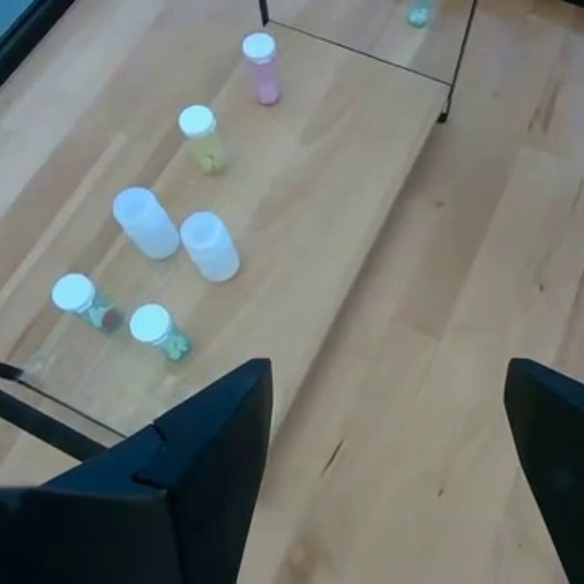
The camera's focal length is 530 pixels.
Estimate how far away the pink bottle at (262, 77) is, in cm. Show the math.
Real size: about 6.2 cm
Endpoints: (257, 33), (265, 103)
Apparent size = sqrt((265 - 257)^2 + (103 - 33)^2) = 70 px
Depth = focal length * real size / apparent size = 530 * 6.2 / 70 = 46.9 cm
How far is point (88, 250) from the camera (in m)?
0.49
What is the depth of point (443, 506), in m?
0.41
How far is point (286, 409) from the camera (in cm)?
39.5
